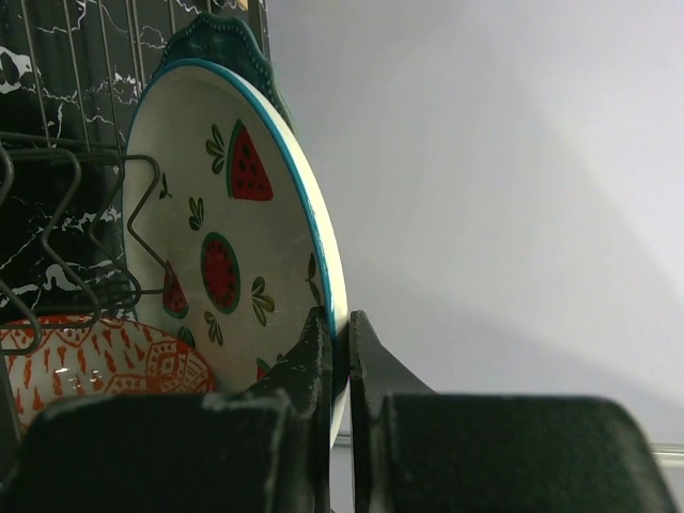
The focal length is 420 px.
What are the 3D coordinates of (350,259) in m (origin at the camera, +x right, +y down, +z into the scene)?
(0.007, -0.004, 0.792)

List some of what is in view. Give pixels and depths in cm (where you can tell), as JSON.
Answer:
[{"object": "red patterned bowl", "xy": [95, 362], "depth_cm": 23.3}, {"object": "watermelon plate", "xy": [224, 247], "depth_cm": 20.9}, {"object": "rack wires", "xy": [64, 214]}]

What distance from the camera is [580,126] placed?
665mm

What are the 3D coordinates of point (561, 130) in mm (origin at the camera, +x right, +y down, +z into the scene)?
(349, -211, 672)

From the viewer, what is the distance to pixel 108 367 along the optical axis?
0.771ft

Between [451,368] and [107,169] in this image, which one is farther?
[451,368]

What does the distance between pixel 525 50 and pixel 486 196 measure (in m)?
0.232

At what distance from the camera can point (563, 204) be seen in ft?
2.300

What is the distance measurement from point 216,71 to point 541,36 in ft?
2.159

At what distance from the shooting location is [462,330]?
2.599ft

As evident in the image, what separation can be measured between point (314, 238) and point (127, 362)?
17.2cm

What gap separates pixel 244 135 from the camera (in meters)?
0.173

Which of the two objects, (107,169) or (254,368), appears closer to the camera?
(254,368)

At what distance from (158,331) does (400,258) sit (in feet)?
1.880

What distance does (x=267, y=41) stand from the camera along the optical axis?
27.65 inches

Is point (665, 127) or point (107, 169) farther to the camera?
point (665, 127)

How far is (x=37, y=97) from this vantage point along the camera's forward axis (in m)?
0.264

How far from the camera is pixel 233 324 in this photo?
0.707 feet
